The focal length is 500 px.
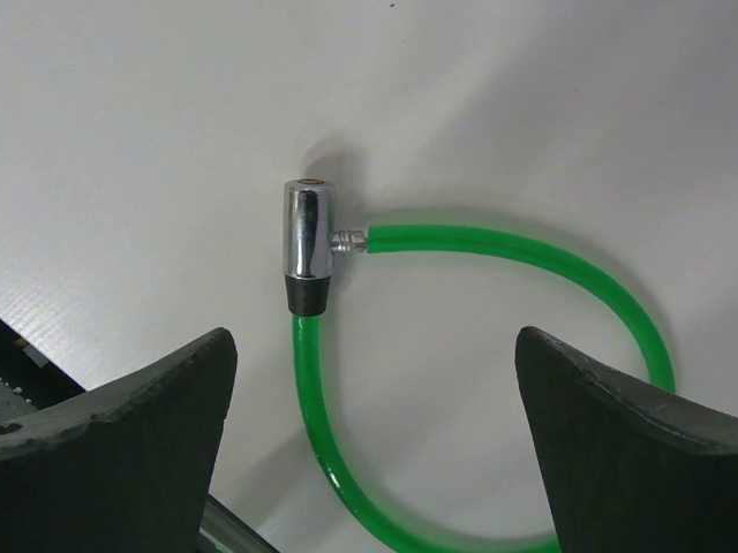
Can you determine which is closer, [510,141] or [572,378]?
[572,378]

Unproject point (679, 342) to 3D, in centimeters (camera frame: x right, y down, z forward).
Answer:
(16.4, 3.5, 25.7)

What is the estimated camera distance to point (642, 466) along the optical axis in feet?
0.251

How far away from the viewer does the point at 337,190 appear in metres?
0.222

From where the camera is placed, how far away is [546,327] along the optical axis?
0.817ft

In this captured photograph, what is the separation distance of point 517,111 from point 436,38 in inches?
1.85

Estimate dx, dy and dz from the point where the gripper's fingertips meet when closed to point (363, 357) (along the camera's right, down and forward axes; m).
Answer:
(-0.004, 0.022, 0.098)

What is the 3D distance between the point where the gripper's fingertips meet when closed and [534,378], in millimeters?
47

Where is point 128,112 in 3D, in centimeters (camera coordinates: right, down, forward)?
(-10.1, -6.9, 20.8)

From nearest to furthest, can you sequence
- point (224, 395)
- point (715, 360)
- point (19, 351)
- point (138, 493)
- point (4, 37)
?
point (138, 493), point (224, 395), point (4, 37), point (19, 351), point (715, 360)

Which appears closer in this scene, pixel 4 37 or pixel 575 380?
pixel 575 380

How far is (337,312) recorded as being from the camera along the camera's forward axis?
240mm

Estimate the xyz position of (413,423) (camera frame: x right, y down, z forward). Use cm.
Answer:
(2.3, 7.7, 26.1)

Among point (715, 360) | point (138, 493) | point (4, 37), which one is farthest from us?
point (715, 360)

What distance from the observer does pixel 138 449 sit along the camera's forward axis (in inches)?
3.53

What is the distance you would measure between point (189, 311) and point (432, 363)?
12.1cm

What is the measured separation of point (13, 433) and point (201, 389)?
47 mm

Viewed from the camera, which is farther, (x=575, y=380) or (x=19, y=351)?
(x=19, y=351)

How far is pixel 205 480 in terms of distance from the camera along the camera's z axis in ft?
0.408

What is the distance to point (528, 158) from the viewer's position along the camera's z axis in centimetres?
22.4

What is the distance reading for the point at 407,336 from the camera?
246 millimetres

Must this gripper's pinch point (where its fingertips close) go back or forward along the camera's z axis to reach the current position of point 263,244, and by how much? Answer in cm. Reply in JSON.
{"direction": "forward", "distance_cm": 7.8}

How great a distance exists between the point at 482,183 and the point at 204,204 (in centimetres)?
12.5

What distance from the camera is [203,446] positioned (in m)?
0.122

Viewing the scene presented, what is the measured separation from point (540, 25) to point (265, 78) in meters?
0.118

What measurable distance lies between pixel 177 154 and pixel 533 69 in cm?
15.8

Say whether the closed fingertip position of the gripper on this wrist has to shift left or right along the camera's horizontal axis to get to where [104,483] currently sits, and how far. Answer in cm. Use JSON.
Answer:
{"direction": "left", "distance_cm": 4.3}
